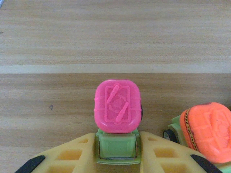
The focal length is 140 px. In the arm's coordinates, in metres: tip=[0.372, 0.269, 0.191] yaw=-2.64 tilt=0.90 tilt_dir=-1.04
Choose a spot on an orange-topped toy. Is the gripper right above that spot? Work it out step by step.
Orange-topped toy: pixel (207, 131)
Going straight down, the gripper lands at: (117, 140)
Error right in the picture ≈ 0.045 m
Error up in the picture ≈ 0.001 m
Picture right, in the arm's axes = (cos(yaw), sin(yaw)) = (cos(-2.64), sin(-2.64)) = (-0.877, -0.481)
Picture up, in the arm's axes = (-sin(yaw), cos(yaw)) = (0.481, -0.877)
Move = error right · picture right + error up · picture up = 0.045 · (-0.877, -0.481) + 0.001 · (0.481, -0.877) = (-0.039, -0.023) m
Goal = tip + move = (0.372, 0.269) + (-0.039, -0.023) = (0.333, 0.246) m
Length of the move = √((-0.039)² + (-0.023)²) = 0.045 m
Lined up (within 0.02 m)? 0.045 ≥ 0.02, so no
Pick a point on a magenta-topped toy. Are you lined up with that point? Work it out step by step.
Magenta-topped toy: pixel (118, 106)
Going straight down, the gripper lands at: (117, 140)
Error right in the picture ≈ 0.002 m
Error up in the picture ≈ 0.014 m
Picture right, in the arm's axes = (cos(yaw), sin(yaw)) = (cos(-2.64), sin(-2.64)) = (-0.877, -0.481)
Picture up, in the arm's axes = (-sin(yaw), cos(yaw)) = (0.481, -0.877)
Move = error right · picture right + error up · picture up = 0.002 · (-0.877, -0.481) + 0.014 · (0.481, -0.877) = (0.005, -0.013) m
Goal = tip + move = (0.372, 0.269) + (0.005, -0.013) = (0.377, 0.256) m
Length of the move = √(0.005² + (-0.013)²) = 0.014 m
Lined up (within 0.02 m)? 0.014 < 0.02, so yes
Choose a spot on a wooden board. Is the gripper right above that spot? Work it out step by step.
Wooden board: pixel (54, 90)
Going straight down, the gripper lands at: (117, 140)
Error right in the picture ≈ -0.053 m
Error up in the picture ≈ 0.041 m
Picture right, in the arm's axes = (cos(yaw), sin(yaw)) = (cos(-2.64), sin(-2.64)) = (-0.877, -0.481)
Picture up, in the arm's axes = (-sin(yaw), cos(yaw)) = (0.481, -0.877)
Move = error right · picture right + error up · picture up = -0.053 · (-0.877, -0.481) + 0.041 · (0.481, -0.877) = (0.066, -0.010) m
Goal = tip + move = (0.372, 0.269) + (0.066, -0.010) = (0.438, 0.259) m
Length of the move = √(0.066² + (-0.010)²) = 0.067 m
Lined up (within 0.02 m)? 0.067 ≥ 0.02, so no
